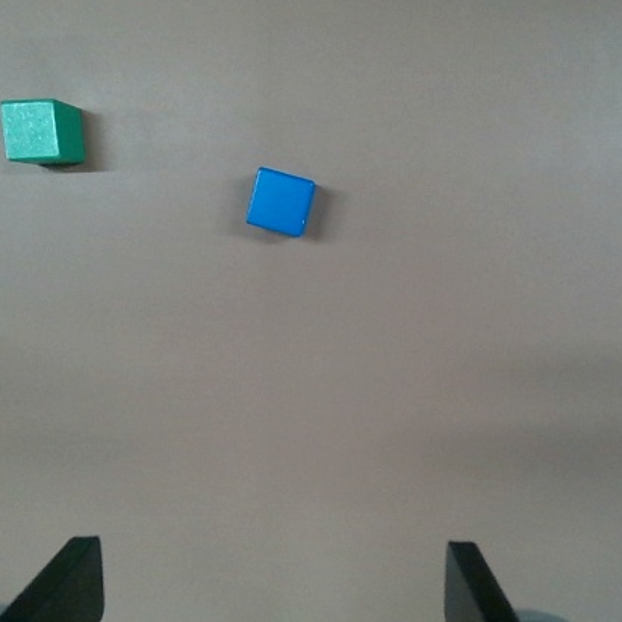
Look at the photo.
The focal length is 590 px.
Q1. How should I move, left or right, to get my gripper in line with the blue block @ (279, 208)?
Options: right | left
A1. left

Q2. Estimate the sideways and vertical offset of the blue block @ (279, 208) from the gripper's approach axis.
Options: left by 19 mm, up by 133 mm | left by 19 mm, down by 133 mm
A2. left by 19 mm, up by 133 mm

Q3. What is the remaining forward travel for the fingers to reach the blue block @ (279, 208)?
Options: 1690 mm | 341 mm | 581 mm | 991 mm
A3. 341 mm

